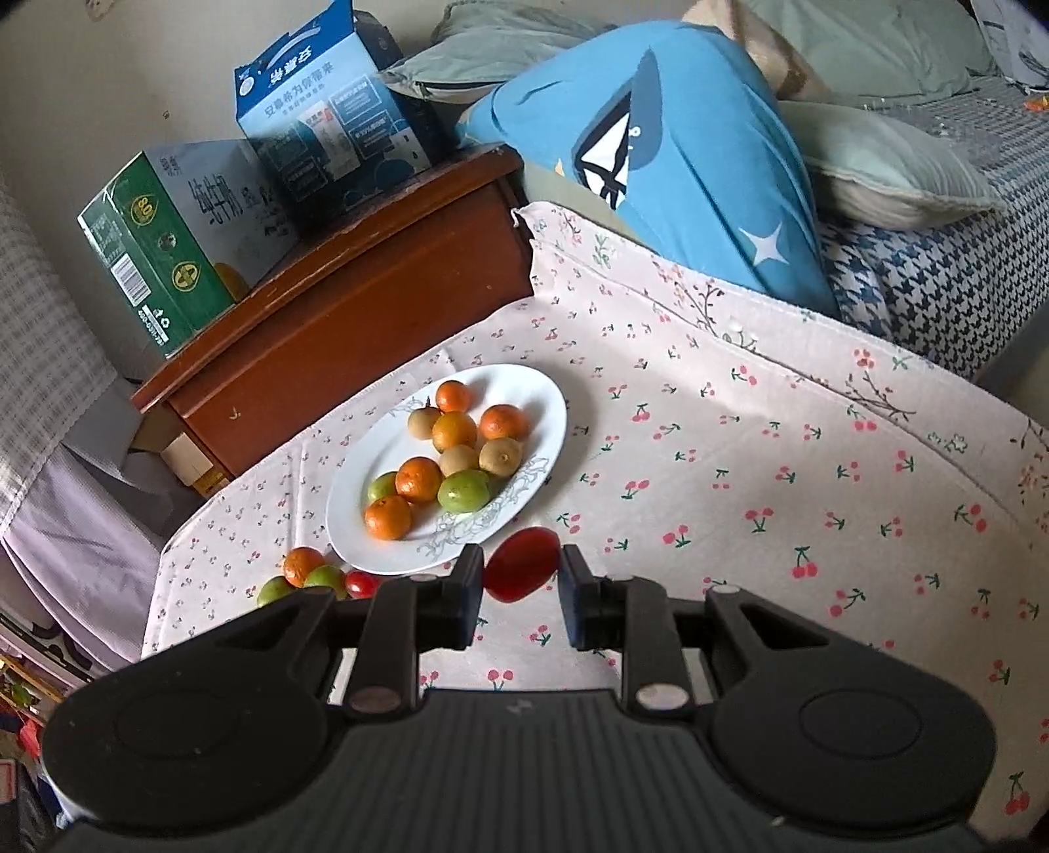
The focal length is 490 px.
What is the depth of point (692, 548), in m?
0.228
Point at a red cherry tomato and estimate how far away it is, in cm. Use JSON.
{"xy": [355, 584], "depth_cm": 29.5}
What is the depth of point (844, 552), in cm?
18.2
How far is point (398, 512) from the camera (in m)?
0.315
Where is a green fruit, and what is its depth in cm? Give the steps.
Location: (464, 493)
Endpoints: (461, 471), (466, 512)
Span in pixels = √((466 − 461)² + (512 − 471)²) = 41 px
Actual span ≈ 2.6 cm
Depth = focal length × actual span / span in pixels = 490 × 2.6 / 41 = 31.1 cm
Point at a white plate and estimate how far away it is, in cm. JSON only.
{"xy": [438, 534], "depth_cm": 30.7}
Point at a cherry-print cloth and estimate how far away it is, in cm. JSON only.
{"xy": [752, 442], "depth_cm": 25.4}
